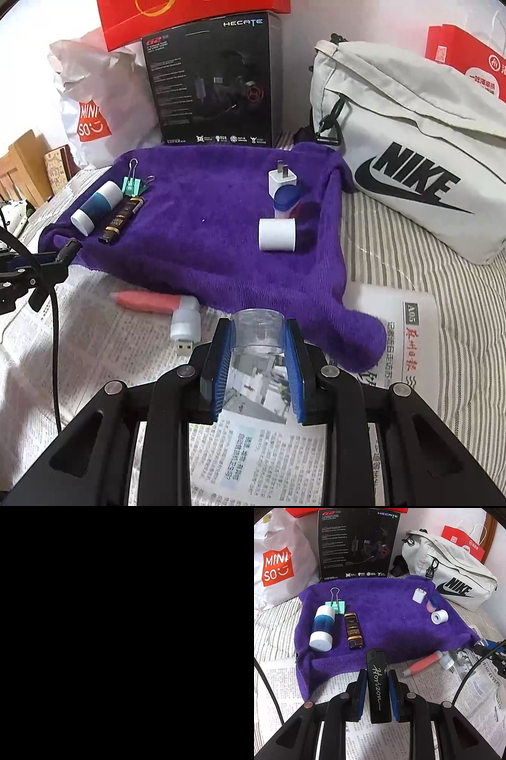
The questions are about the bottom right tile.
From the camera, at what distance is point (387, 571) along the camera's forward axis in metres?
0.35

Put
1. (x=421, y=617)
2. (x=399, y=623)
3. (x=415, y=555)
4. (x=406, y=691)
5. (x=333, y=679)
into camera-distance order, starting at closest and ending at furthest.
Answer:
(x=406, y=691), (x=333, y=679), (x=399, y=623), (x=421, y=617), (x=415, y=555)

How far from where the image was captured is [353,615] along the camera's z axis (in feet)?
0.71

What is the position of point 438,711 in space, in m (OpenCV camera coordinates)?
(0.040, 0.051, 0.061)

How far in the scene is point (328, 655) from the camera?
170mm

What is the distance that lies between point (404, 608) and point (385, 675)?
0.19m

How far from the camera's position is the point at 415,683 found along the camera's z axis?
0.545ft

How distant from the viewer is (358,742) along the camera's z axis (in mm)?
101

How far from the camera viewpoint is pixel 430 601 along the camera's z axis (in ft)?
0.85

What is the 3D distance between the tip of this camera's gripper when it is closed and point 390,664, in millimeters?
57

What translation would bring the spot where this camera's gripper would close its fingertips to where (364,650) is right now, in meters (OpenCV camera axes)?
(-0.021, -0.018, 0.057)

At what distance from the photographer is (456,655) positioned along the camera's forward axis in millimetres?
211

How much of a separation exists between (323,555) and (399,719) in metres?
0.36

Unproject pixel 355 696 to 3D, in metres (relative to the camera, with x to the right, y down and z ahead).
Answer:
(-0.017, 0.043, 0.073)

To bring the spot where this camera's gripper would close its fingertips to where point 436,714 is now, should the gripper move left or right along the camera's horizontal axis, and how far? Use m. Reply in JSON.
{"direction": "right", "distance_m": 0.042}

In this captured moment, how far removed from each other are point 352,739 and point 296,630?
7.07 inches

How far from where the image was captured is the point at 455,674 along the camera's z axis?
7.19 inches

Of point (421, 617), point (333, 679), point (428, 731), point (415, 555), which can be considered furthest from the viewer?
point (415, 555)

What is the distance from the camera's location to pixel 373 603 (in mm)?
261

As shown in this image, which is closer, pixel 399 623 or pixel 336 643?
pixel 336 643

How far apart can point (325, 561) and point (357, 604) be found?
0.17 m

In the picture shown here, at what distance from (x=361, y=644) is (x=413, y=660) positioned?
0.09 metres

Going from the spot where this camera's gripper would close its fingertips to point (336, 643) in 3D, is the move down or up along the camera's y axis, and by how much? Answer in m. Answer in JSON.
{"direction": "up", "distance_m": 0.030}

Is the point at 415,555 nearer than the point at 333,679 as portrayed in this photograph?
No

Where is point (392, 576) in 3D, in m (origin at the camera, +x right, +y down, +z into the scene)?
(0.045, -0.209, 0.391)

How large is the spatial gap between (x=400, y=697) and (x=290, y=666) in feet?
0.58

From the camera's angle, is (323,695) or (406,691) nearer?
(406,691)
